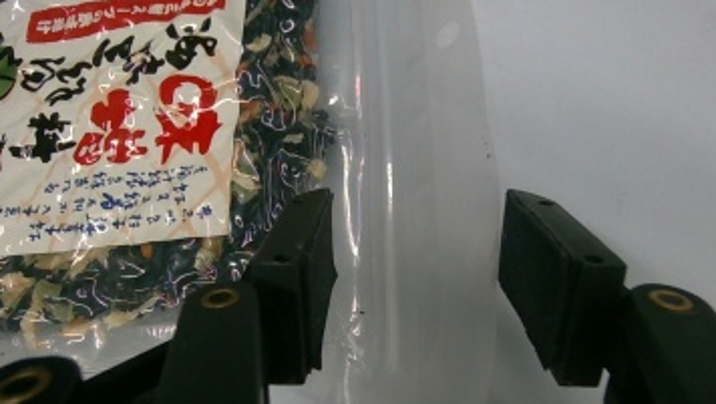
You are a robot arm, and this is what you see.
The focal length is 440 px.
Input: I need to know: is the spot at pixel (180, 5) nearer the camera than the spot at pixel (375, 354) is? True or false?
Output: False.
Input: If I'm looking through this camera, how far away is the spot at pixel (288, 189), in mm? No need to be exact. Tell me briefly.
Output: The depth of the spot at pixel (288, 189) is 131 mm.
Input: Work out which of the spot at pixel (367, 1) and the spot at pixel (27, 350) is closer to the camera. Answer in a sentence.
Output: From the camera's viewpoint, the closer of the spot at pixel (367, 1) and the spot at pixel (27, 350) is the spot at pixel (27, 350).
Input: Estimate the distance that separates the spot at pixel (375, 354) and the spot at pixel (180, 5). Use mm. No need to be exact. Reply in plain English.
Output: Straight-line distance, the spot at pixel (375, 354) to the spot at pixel (180, 5): 139 mm.
Input: Tell me the distance from the viewpoint to the spot at pixel (141, 202). Use mm. No need to be exact. Answer in a sentence.
Output: The distance between the lens and the spot at pixel (141, 202) is 136 mm.
Input: Distance of the spot at pixel (393, 179) from the lens, in mm? No need to be exact. Answer in a sentence.
Output: In camera coordinates, the spot at pixel (393, 179) has a depth of 138 mm.
